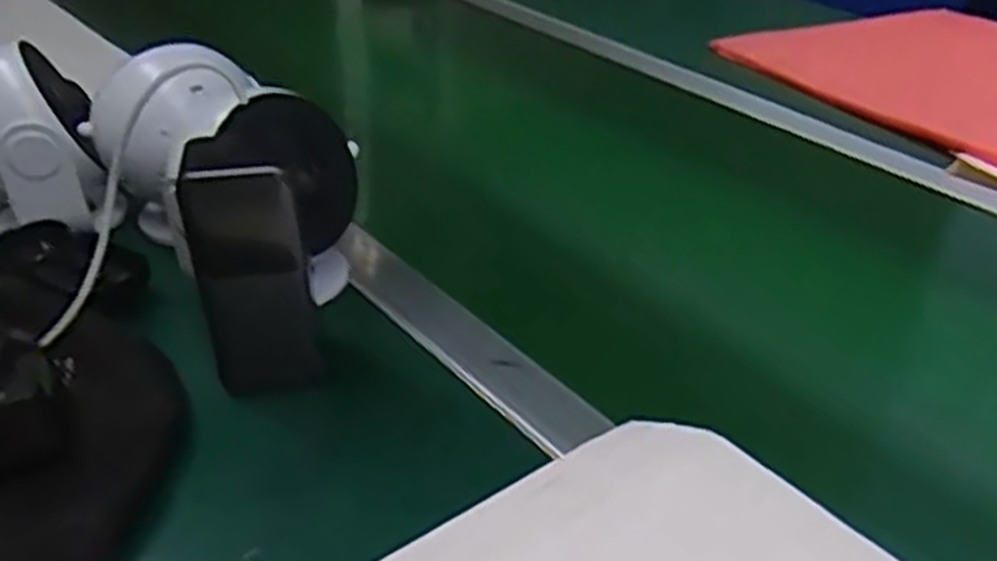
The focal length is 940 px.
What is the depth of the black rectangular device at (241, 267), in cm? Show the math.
Edges: (228, 169), (277, 390)
Actual span ≈ 11.3 cm
Span in pixels = sqrt((277 - 228)^2 + (390 - 169)^2) = 226 px
Distance from the camera = focal length * actual span / span in pixels = 940 * 11.3 / 226 = 47.0 cm
